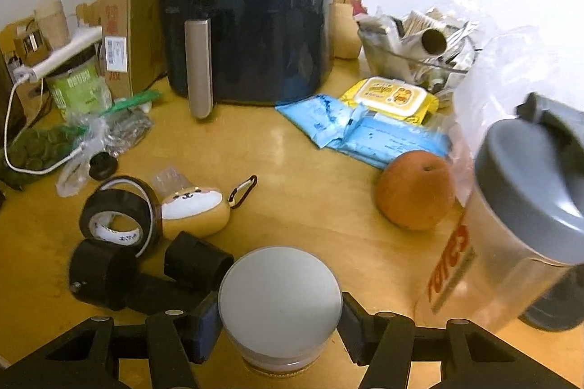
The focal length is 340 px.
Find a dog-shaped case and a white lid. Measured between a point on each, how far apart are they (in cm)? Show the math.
Dog-shaped case: at (195, 210), depth: about 29.6 cm
White lid: at (279, 302), depth: about 12.3 cm
Gap across the image: about 8.5 cm
Depth gap = 29.6 - 12.3 = 17.3 cm
Straight-line distance = sqrt(gap across the image^2 + depth gap^2) = sqrt(8.5^2 + 17.3^2) = 19.3 cm
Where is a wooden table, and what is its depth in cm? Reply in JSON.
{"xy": [312, 194], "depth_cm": 36.3}
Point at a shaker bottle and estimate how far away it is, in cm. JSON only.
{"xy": [528, 221], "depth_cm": 12.0}
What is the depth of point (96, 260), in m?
0.238
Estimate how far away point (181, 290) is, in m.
0.268
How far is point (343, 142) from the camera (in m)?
0.391
